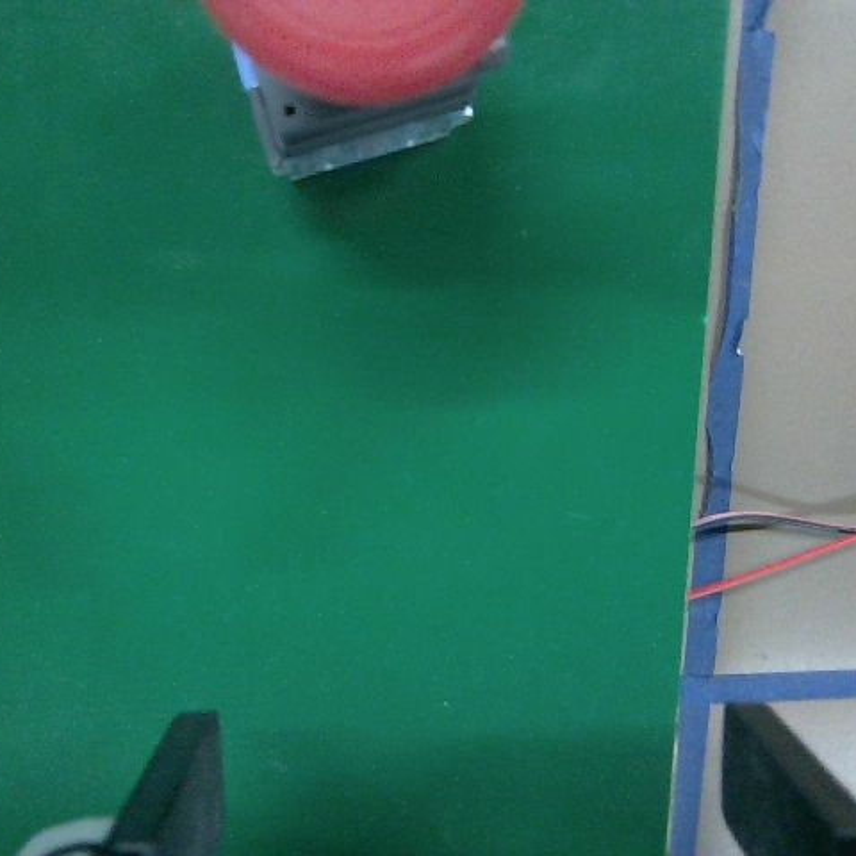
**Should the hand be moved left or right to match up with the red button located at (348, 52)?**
left

